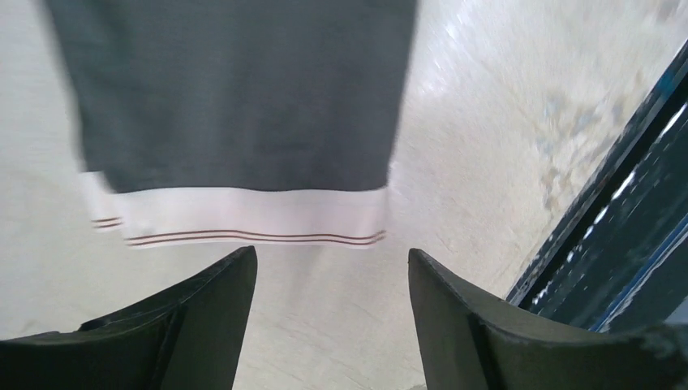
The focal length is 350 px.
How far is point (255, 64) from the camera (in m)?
0.174
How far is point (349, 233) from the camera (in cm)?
21.9
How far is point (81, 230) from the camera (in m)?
0.197
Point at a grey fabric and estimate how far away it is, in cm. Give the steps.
Pixel: (239, 91)
Edge pixels: (76, 96), (400, 96)
Size in pixels = 400 − 76 = 324 px
Real size ≈ 16.3 cm
Depth = focal length × real size / size in pixels = 350 × 16.3 / 324 = 17.6 cm
